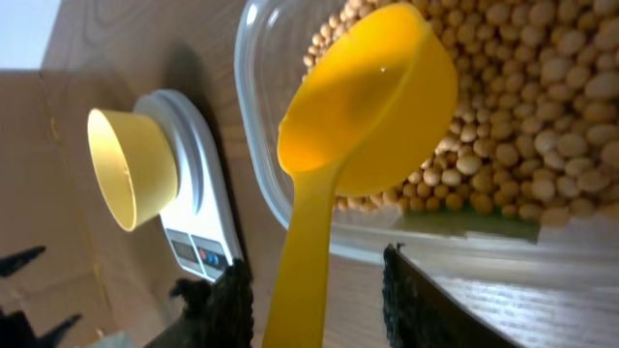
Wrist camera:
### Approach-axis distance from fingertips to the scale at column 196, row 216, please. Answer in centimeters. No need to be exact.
Approx. 20 centimeters.

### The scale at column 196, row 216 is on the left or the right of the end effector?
Left.

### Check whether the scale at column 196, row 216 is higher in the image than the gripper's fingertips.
Yes.

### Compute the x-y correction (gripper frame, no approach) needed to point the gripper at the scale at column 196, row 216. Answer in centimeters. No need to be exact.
Left by 12 centimeters and down by 11 centimeters.

